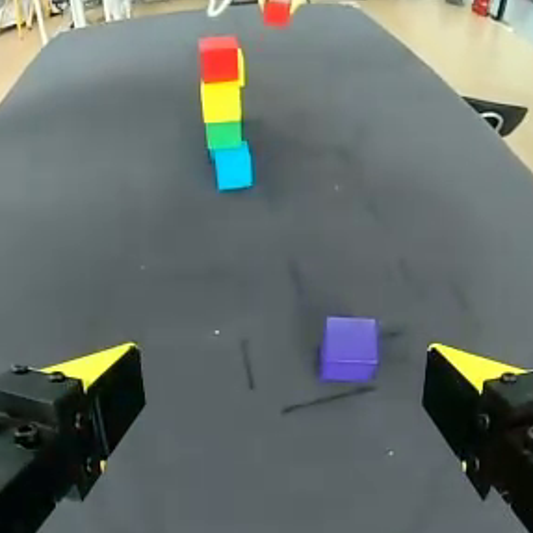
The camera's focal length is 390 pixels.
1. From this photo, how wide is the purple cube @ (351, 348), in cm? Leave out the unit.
3.3
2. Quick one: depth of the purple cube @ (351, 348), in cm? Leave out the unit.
20.8
